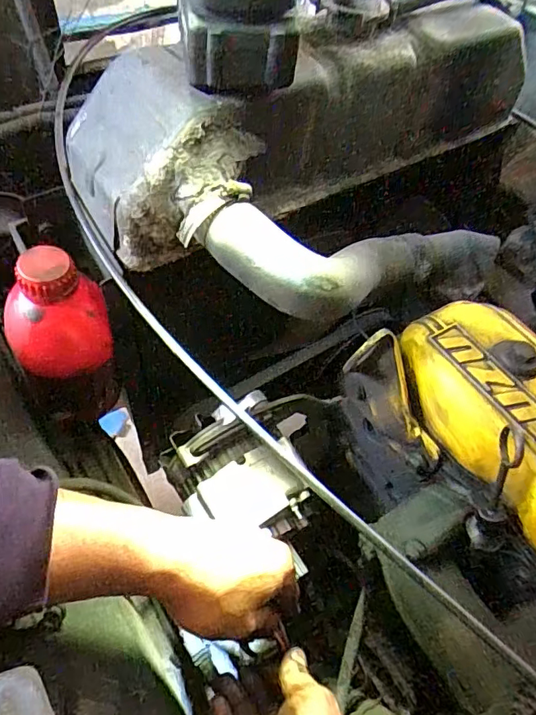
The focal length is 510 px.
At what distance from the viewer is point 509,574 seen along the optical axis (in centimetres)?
40.8

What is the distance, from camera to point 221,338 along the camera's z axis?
572 millimetres

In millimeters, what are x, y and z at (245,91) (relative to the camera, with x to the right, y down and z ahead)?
(-16, -192, 367)

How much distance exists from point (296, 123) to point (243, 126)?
0.179 ft

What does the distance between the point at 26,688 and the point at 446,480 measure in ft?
1.12

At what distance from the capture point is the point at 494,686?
14.53 inches

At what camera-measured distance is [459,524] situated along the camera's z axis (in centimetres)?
41.4

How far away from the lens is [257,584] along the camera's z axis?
13.28 inches

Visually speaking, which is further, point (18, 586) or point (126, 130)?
point (126, 130)

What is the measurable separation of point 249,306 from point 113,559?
1.052ft

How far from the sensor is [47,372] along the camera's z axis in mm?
478

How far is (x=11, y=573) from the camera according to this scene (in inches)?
9.93

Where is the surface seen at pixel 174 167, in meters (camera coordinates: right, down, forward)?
(-0.068, -0.138, 0.370)

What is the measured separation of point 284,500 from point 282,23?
379mm

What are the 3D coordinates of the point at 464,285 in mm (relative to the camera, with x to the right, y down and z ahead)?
(207, -76, 537)

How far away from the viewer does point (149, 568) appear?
0.30 meters

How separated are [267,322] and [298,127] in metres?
0.21

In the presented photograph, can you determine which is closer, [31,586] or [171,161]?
[31,586]

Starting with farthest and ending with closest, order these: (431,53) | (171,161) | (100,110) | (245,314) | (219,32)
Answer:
(245,314)
(431,53)
(100,110)
(171,161)
(219,32)

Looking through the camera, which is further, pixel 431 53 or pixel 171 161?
pixel 431 53

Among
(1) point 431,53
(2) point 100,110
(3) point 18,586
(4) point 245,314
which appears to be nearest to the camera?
(3) point 18,586

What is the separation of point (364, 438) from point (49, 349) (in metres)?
0.33

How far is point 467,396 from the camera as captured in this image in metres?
0.41
